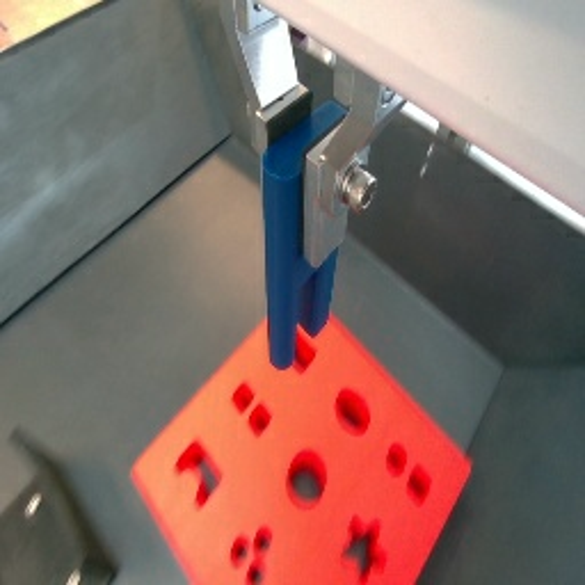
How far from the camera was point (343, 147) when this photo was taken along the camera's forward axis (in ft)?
0.37

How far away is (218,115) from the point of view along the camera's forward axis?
601mm

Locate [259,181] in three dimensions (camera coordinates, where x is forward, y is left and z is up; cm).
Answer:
(56.9, 4.2, 13.3)

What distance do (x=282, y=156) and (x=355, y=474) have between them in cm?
27.1

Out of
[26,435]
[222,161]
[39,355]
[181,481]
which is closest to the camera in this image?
[181,481]

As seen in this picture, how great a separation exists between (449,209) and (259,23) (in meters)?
0.35

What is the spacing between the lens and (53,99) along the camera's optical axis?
1.560ft

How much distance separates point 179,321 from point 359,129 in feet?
1.28

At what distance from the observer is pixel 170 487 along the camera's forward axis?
0.33 metres

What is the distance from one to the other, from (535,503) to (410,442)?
11.0 cm

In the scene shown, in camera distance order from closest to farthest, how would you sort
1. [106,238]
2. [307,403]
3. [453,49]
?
[453,49] < [307,403] < [106,238]

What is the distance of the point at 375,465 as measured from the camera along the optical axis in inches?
13.29

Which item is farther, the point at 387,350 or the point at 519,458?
the point at 387,350

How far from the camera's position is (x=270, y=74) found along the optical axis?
0.13 metres

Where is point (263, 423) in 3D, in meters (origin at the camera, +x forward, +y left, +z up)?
(0.377, 0.023, -0.104)

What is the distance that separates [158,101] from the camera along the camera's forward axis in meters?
0.55

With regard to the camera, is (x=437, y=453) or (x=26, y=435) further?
(x=26, y=435)

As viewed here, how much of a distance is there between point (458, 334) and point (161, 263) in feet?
1.32

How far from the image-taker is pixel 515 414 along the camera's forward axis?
384 mm

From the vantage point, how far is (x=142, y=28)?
0.53 metres

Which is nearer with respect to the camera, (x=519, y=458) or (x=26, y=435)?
(x=519, y=458)

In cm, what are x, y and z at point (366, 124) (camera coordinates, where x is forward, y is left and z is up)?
(10.4, -2.4, 3.7)

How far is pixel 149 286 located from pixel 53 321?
0.12 metres
